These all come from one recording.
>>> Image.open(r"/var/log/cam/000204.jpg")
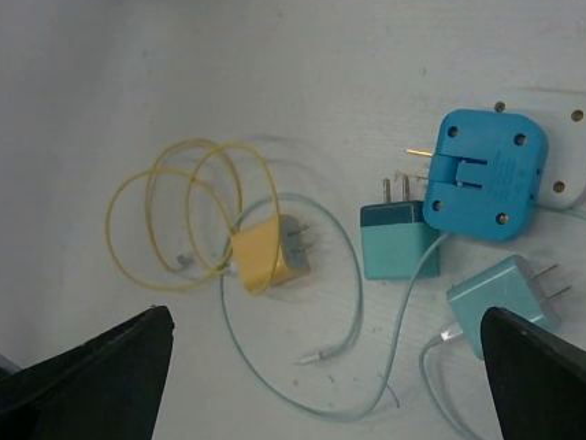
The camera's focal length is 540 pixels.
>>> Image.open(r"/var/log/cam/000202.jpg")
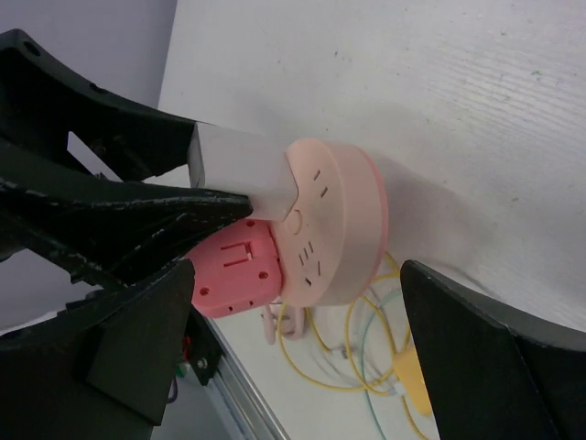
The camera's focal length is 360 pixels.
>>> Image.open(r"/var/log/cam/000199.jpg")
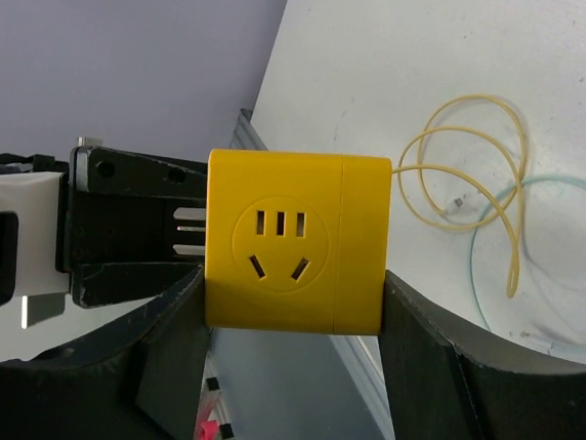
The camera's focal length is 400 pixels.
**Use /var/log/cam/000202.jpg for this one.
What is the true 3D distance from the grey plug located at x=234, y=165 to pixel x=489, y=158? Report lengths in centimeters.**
About 15.2 cm

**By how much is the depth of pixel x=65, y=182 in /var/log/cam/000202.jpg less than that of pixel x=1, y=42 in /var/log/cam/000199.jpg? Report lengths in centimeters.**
43.0 cm

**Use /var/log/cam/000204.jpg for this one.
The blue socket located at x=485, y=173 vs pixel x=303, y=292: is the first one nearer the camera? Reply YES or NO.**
YES

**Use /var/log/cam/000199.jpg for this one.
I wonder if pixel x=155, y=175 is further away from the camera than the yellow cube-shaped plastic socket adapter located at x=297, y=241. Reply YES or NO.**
YES

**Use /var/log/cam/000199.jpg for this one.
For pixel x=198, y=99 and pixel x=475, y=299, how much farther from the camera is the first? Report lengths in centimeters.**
About 38.7 cm

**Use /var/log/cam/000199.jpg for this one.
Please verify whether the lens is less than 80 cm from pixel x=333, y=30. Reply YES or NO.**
YES

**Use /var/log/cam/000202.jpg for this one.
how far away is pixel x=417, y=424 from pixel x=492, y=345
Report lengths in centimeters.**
About 21.7 cm

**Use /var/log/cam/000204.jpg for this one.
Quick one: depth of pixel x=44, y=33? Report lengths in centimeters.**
About 62.2 cm

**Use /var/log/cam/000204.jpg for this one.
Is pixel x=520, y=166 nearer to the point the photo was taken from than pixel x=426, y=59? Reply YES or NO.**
YES

